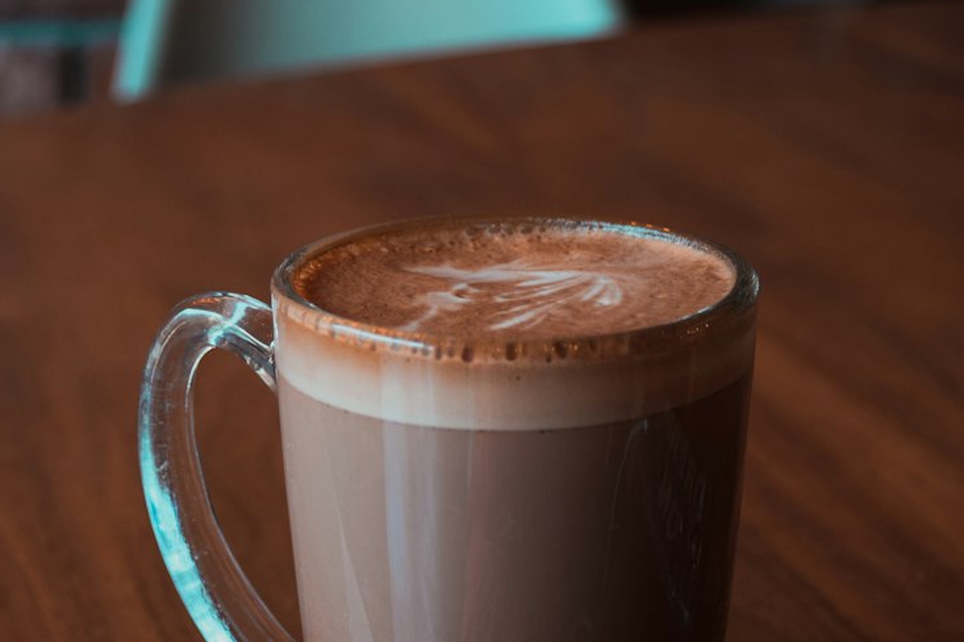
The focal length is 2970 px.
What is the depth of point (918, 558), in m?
0.729
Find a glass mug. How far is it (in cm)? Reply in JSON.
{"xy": [483, 557], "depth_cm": 56.3}
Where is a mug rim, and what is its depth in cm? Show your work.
Position in the image: (535, 344)
Opposite edges: (272, 284), (756, 296)
Size in pixels = sqrt((756 - 272)**2 + (296 - 284)**2) = 484 px
True size ~ 9.1 cm
Depth = focal length * true size / size in pixels = 2970 * 9.1 / 484 = 55.8 cm
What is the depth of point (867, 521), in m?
0.753
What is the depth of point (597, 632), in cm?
57.1
